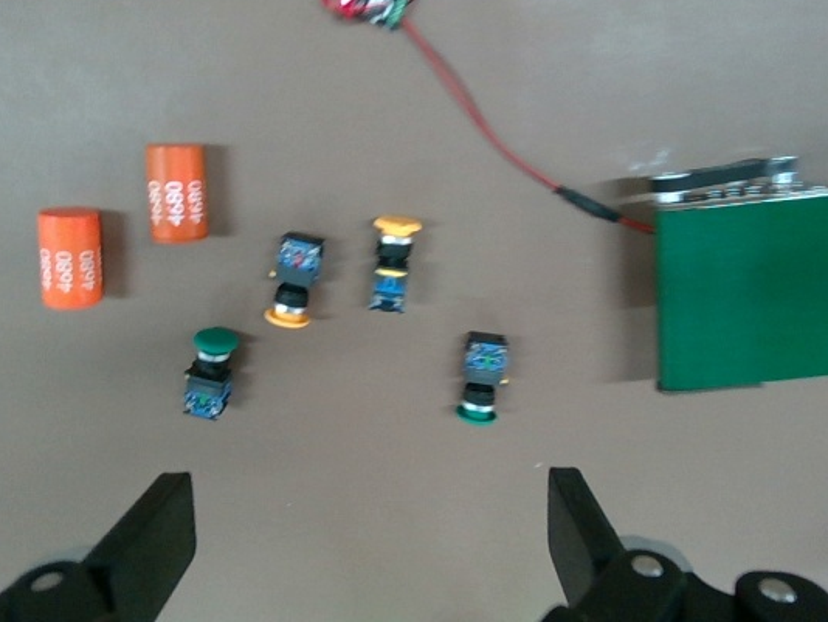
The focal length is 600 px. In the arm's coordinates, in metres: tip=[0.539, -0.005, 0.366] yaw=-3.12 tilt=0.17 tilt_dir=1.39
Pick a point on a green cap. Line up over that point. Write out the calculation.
Green cap: pixel (216, 342)
Where the gripper would land: (413, 226)
Error right in the image ≈ -0.177 m
Error up in the image ≈ -0.100 m
Image right, in the arm's axes = (cos(yaw), sin(yaw)) = (cos(-3.12), sin(-3.12)) = (-1.000, -0.022)
Image up, in the arm's axes = (-sin(yaw), cos(yaw)) = (0.022, -1.000)
Move = error right × image right + error up × image up = -0.177 × (-1.000, -0.022) + (-0.100) × (0.022, -1.000) = (0.175, 0.104) m
Target = tip + move = (0.539, -0.005) + (0.175, 0.104) = (0.714, 0.099) m
Length of the move = √(0.175² + 0.104²) = 0.204 m
Lined up before the move (within 0.02 m)? 0.204 ≥ 0.02, so no
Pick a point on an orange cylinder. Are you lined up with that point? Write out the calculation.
Orange cylinder: pixel (72, 279)
Where the gripper would land: (413, 226)
Error right in the image ≈ -0.290 m
Error up in the image ≈ -0.037 m
Image right, in the arm's axes = (cos(yaw), sin(yaw)) = (cos(-3.12), sin(-3.12)) = (-1.000, -0.022)
Image up, in the arm's axes = (-sin(yaw), cos(yaw)) = (0.022, -1.000)
Move = error right × image right + error up × image up = -0.290 × (-1.000, -0.022) + (-0.037) × (0.022, -1.000) = (0.289, 0.043) m
Target = tip + move = (0.539, -0.005) + (0.289, 0.043) = (0.828, 0.038) m
Length of the move = √(0.289² + 0.043²) = 0.292 m
Lined up (within 0.02 m)? 0.292 ≥ 0.02, so no
